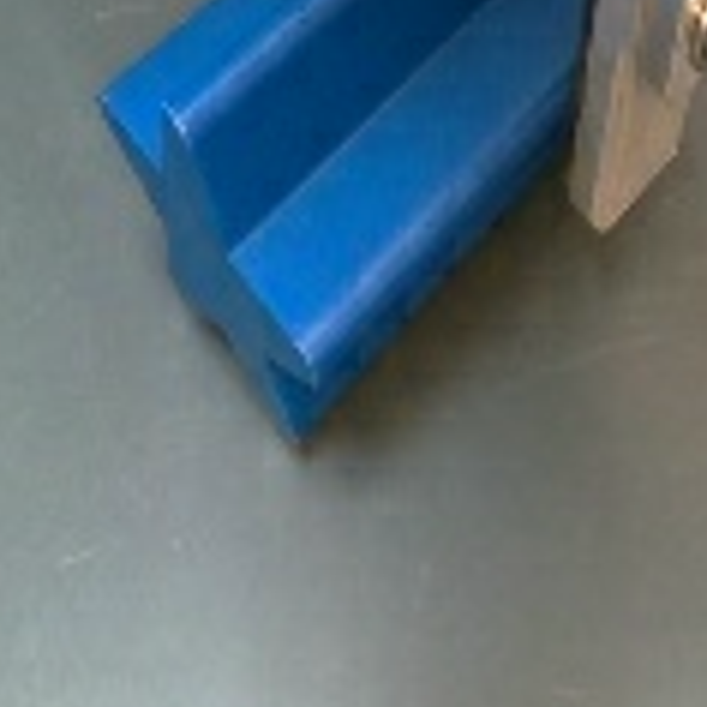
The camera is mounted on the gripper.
Prompt: Please report the distance between the lens and the spot at (368, 314). [inches]
Response: 4.6

Prompt: depth of the spot at (320, 296)
[inches]
Response: 4.6

Prompt: distance camera the spot at (170, 458)
[inches]
Response: 5.4

Prompt: Distance of the spot at (224, 668) from the lens in inches?
Response: 5.0

Prompt: What's the camera depth reading for the spot at (320, 152) in inches?
Response: 5.0

